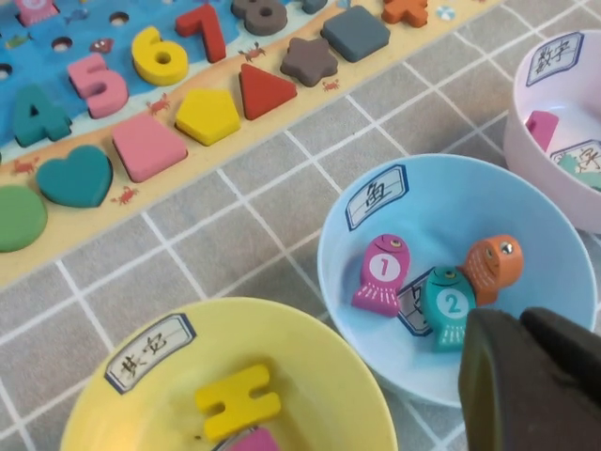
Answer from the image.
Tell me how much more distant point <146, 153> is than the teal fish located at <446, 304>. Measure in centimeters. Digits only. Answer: 4.3
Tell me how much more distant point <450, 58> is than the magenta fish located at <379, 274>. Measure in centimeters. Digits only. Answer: 10.1
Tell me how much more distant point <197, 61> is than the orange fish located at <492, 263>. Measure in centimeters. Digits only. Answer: 10.2
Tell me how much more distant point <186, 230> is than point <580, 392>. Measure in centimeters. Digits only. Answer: 22.0
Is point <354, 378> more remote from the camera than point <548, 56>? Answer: No
